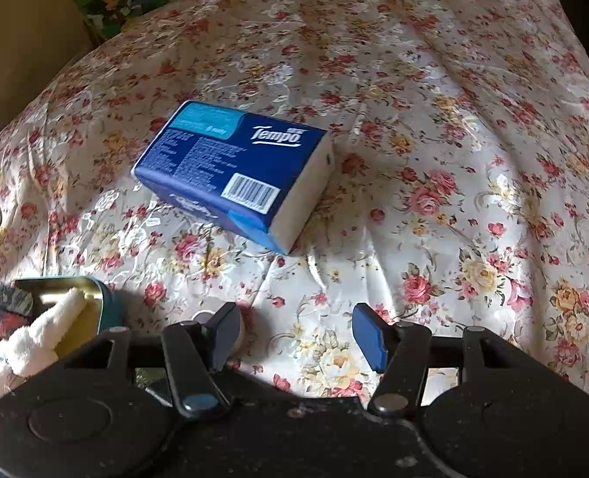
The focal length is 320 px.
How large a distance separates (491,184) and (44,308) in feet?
1.563

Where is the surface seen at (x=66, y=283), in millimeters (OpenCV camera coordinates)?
(-233, 47, 270)

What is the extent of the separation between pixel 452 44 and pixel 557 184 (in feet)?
0.918

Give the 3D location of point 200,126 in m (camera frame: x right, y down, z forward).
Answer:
(-0.083, -0.098, 0.266)

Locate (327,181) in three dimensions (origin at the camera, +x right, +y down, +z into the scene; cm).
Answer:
(2.8, -4.9, 27.5)

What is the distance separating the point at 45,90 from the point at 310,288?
0.531 meters

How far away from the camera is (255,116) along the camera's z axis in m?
0.258

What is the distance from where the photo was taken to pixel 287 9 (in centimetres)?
44.7

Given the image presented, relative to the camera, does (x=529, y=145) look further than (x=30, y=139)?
No

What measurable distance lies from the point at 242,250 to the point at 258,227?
0.201ft

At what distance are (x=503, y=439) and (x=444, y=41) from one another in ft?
1.701

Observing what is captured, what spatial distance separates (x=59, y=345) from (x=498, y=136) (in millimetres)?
490

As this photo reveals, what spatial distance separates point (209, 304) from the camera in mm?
261

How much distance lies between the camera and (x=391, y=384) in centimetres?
6.3

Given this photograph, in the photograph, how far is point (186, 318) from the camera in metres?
0.260

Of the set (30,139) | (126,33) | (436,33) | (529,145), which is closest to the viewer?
(529,145)

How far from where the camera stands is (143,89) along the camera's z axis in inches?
14.62

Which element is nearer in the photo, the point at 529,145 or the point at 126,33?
the point at 529,145

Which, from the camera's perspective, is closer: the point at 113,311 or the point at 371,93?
the point at 113,311

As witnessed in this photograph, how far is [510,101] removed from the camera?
307mm

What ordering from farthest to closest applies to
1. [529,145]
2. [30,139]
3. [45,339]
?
[30,139] → [529,145] → [45,339]

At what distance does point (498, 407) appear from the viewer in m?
0.048

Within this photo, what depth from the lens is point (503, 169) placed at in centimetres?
24.6
